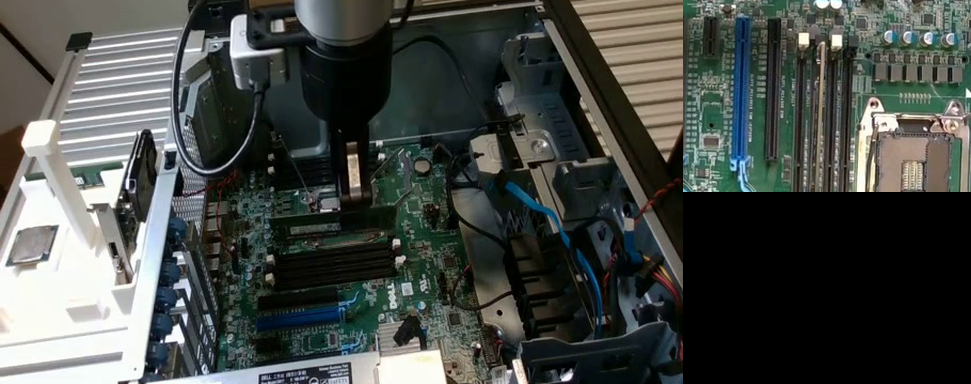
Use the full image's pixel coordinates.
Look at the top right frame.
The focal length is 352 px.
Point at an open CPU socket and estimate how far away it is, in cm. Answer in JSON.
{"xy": [909, 173], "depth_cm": 23.5}
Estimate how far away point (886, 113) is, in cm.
23.5
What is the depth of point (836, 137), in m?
0.233
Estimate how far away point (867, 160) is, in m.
0.235
